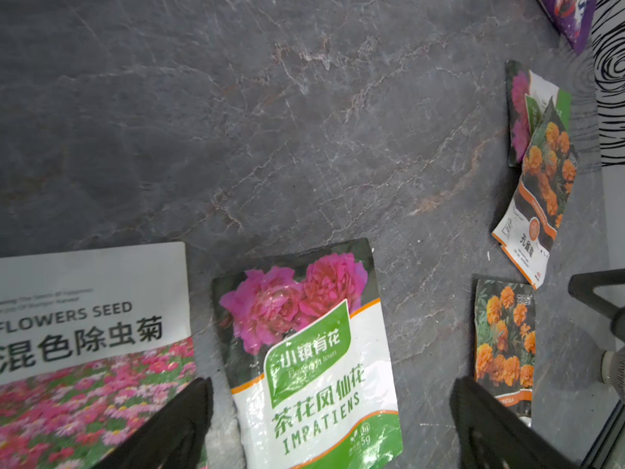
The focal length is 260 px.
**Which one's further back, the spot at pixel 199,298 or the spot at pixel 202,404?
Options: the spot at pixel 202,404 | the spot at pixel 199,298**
the spot at pixel 199,298

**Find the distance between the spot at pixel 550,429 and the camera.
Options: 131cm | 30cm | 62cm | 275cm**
30cm

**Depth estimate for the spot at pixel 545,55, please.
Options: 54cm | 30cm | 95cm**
30cm

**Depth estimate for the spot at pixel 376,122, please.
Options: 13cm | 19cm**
19cm

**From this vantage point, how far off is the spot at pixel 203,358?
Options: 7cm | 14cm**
14cm

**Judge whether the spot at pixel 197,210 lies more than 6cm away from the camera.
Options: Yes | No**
Yes

